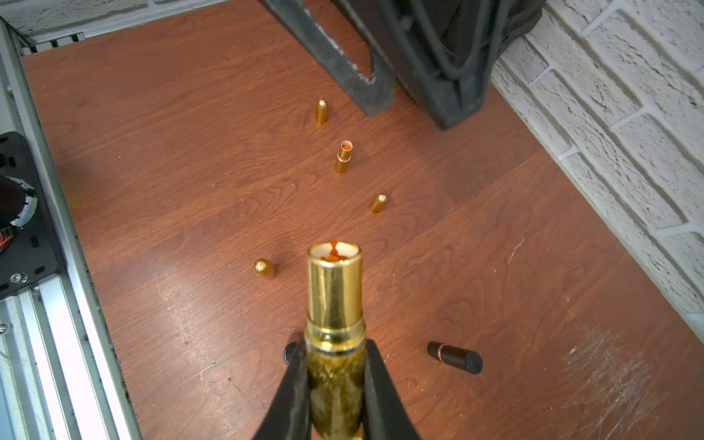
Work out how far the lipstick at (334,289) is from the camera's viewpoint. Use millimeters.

67 mm.

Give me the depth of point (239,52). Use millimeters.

414 mm.

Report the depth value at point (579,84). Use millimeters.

404 mm.

